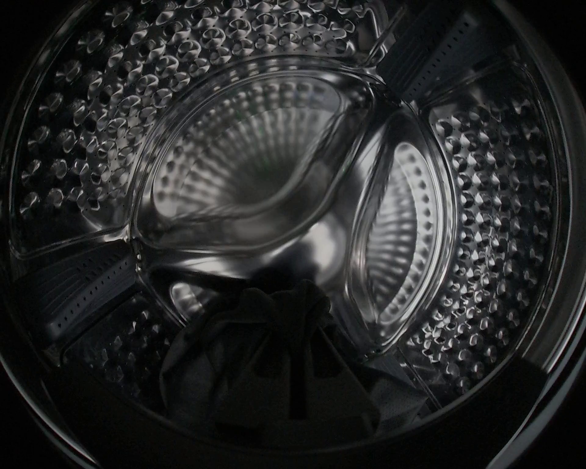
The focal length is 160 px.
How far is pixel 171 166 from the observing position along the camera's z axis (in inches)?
6.63

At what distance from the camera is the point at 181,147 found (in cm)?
16.1

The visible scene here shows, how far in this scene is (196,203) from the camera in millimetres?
173

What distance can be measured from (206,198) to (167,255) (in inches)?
3.48

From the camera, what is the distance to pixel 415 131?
15.8cm

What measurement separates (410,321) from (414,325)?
0.011 meters

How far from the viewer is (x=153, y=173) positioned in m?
0.165

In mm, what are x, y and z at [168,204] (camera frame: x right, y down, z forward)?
(-166, -40, 177)

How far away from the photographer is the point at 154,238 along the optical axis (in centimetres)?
17.5

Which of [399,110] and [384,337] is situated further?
[384,337]

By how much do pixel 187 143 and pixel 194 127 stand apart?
0.073 ft

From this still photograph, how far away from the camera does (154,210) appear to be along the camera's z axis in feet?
0.581

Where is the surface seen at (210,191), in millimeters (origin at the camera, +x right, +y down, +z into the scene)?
(-96, -50, 171)

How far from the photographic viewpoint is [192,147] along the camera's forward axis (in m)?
0.162

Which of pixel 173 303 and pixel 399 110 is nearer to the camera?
pixel 399 110

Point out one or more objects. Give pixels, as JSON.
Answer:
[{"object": "drum", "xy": [256, 153]}]

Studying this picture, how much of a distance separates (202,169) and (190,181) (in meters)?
0.022
